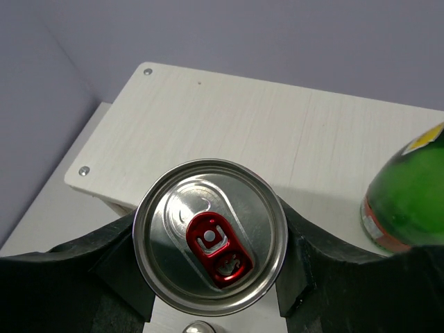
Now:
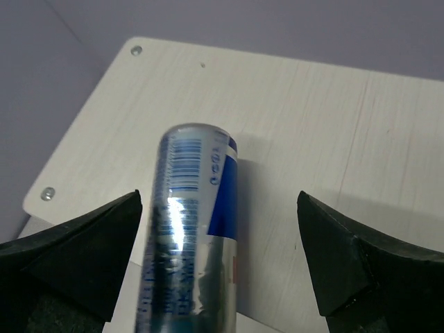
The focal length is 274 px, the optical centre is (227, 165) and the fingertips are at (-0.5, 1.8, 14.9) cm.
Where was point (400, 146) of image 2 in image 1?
[331, 134]
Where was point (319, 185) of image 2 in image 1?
[278, 169]
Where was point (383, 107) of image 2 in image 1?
[320, 112]
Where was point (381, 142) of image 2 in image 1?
[319, 132]
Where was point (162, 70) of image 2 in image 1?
[169, 85]
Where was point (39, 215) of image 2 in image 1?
[78, 185]
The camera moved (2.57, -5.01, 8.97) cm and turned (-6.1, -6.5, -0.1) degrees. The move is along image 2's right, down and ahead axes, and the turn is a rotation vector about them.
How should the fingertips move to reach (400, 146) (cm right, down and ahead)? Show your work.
In image 1: (331, 134)
Lens distortion: small
With the camera's turn undone = (331, 134) rotated by (6.1, 6.5, 0.1) degrees = (371, 102)
Parallax in y = 102 - 146 = -44 px
Pixels from centre = 102 - 165 = -63 px
Depth = (focal length * move down - pixels from centre * move ahead) / parallax = (274 * (-5.01) - (-63) * 8.97) / (-44) = (-1372.74 - (-565.11)) / (-44) = -807.63 / (-44) = 18.4 cm
Right of the camera ≈ 11.8 cm
Down from the camera ≈ -1.2 cm
Offset = (right, down, depth) - fingertips = (11.8, -1.2, 18.4) - (-0.5, 1.8, 14.9) = (12.3, -3.0, 3.5) cm
Would the fingertips close on that exact spot? no
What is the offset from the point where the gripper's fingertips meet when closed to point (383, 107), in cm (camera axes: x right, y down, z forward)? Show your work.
In image 1: (320, 112)
Lens distortion: small
With the camera's turn undone = (320, 112) rotated by (6.1, 6.5, 0.1) degrees = (360, 78)
Parallax in y = 78 - 107 = -29 px
Pixels from centre = 78 - 165 = -87 px
Depth = (focal length * move down - pixels from centre * move ahead) / parallax = (274 * (-5.01) - (-87) * 8.97) / (-29) = (-1372.74 - (-780.39)) / (-29) = -592.35 / (-29) = 20.4 cm
Right of the camera = (x - centre x) * depth / focal length = (383 - 227) * 20.4 / 274 = 11.6 cm
Down from the camera = (y - centre y) * depth / focal length = (107 - 165) * 20.4 / 274 = -4.3 cm
Offset = (right, down, depth) - fingertips = (11.6, -4.3, 20.4) - (-0.5, 1.8, 14.9) = (12.1, -6.1, 5.5) cm
Would the fingertips close on that exact spot? no
